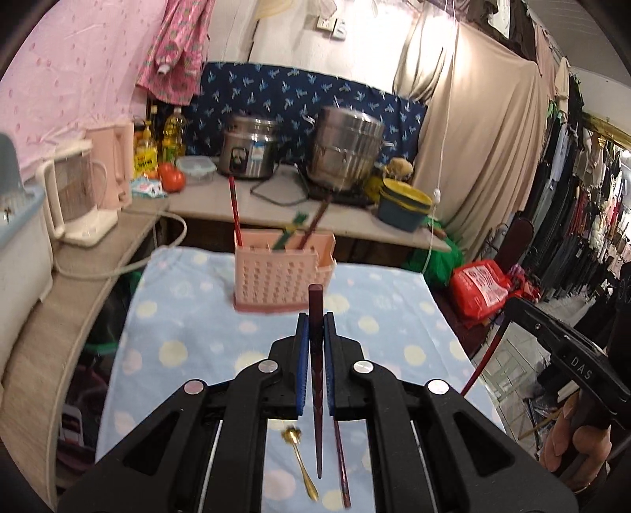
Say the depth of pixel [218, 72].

84.0 centimeters

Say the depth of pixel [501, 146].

95.5 centimeters

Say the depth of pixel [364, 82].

107.6 centimeters

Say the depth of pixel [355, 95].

101.7 centimeters

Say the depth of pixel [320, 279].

46.1 centimeters

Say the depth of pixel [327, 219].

81.7 centimeters

